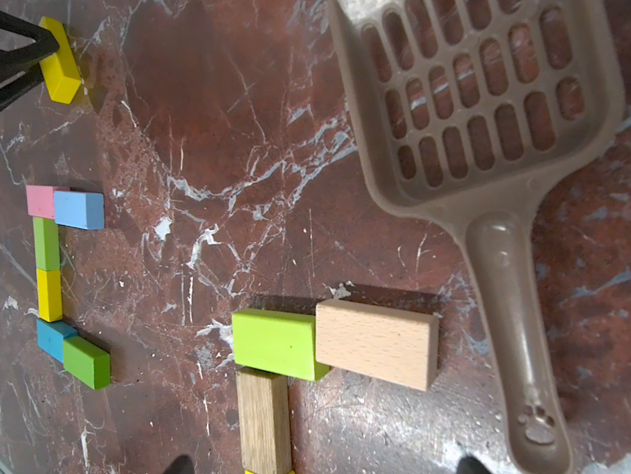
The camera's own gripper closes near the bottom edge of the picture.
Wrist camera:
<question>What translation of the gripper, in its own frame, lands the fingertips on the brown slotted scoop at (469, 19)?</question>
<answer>0.057 meters right; 0.101 meters up; 0.110 meters forward</answer>
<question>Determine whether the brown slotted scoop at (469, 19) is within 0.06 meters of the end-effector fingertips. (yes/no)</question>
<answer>no</answer>
